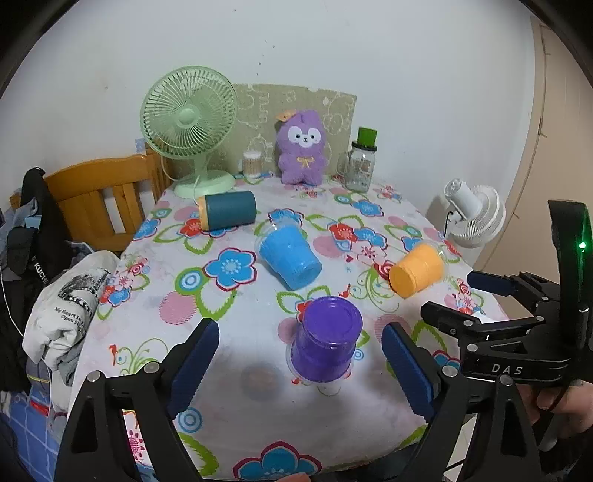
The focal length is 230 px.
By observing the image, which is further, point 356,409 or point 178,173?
point 178,173

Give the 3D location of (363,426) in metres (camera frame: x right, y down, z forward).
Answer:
(0.066, 0.170, 0.179)

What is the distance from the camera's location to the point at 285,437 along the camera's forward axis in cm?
16.7

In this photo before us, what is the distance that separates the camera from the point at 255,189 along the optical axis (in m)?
0.574

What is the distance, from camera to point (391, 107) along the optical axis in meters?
0.590

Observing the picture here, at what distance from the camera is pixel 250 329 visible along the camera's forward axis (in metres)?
0.262

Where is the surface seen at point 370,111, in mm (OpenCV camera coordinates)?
(231, -472, 596)

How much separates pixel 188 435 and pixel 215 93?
54.7cm

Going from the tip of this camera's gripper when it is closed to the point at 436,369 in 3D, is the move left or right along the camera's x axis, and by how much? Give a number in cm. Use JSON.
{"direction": "right", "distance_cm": 5.6}

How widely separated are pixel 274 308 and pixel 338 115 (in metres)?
0.611

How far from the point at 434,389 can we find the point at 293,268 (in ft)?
0.779

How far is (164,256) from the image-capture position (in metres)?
0.345

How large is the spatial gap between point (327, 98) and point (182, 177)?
1.682 feet

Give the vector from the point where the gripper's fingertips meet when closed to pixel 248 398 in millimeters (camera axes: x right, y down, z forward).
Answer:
(-51, 107, 66)

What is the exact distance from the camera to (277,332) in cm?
26.4

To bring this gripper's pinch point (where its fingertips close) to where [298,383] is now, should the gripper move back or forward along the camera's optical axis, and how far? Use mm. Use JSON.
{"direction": "forward", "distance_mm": 85}

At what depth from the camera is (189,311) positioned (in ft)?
0.888

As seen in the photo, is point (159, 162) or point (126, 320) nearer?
point (126, 320)

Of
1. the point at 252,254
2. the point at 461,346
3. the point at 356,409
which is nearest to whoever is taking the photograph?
the point at 461,346

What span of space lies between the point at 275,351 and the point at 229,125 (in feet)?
1.483

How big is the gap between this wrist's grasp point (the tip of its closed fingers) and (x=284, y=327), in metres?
0.149

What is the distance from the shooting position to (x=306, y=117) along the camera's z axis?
0.560m

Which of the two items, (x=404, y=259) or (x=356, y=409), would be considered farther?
(x=404, y=259)

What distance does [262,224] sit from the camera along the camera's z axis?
44.5 centimetres

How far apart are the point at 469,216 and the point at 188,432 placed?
99.6 cm

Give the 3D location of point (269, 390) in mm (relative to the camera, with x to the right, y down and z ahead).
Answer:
(-30, 137, 206)

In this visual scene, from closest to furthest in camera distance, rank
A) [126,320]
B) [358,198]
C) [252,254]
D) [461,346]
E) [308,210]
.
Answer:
[461,346]
[126,320]
[252,254]
[308,210]
[358,198]
